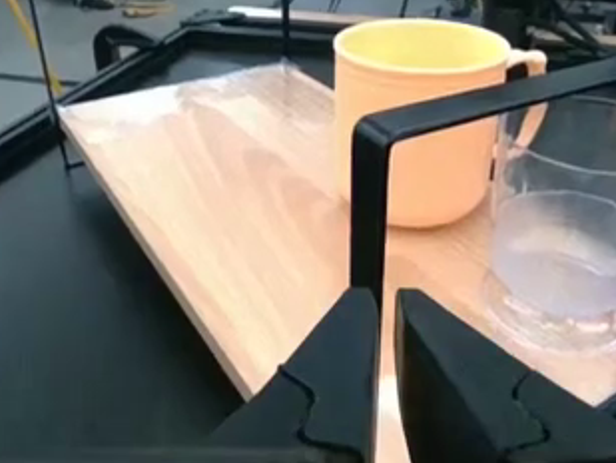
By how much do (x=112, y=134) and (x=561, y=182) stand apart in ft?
1.03

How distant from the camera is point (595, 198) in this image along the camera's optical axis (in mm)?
233

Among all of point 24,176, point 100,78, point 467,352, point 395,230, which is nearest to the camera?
point 467,352

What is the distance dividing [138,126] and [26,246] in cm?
11.0

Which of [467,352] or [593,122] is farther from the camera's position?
[593,122]

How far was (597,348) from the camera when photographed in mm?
274

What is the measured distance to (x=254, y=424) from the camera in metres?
0.06

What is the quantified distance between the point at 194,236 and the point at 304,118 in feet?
0.52

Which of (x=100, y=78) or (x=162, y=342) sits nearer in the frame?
(x=162, y=342)

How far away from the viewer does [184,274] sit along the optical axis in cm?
32.1

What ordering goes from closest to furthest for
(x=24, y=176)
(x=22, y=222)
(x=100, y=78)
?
(x=22, y=222)
(x=24, y=176)
(x=100, y=78)

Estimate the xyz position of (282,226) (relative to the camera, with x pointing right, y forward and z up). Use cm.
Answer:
(-1.4, 35.4, 0.3)

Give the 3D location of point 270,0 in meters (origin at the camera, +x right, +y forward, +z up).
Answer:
(-0.252, 4.254, 1.535)

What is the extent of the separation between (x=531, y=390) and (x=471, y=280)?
0.25m

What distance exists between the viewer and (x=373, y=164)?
12.5 cm

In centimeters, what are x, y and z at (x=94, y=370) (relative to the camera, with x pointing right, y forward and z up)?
(-10.9, 33.6, -7.1)

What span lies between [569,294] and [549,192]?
0.05 m

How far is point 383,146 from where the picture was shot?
123 millimetres

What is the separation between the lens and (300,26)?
78.4cm

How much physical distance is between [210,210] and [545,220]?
187 mm

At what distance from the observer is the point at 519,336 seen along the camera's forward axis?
28.0 centimetres

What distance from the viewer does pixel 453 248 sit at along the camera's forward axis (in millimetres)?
329

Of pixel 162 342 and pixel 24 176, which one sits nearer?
pixel 162 342
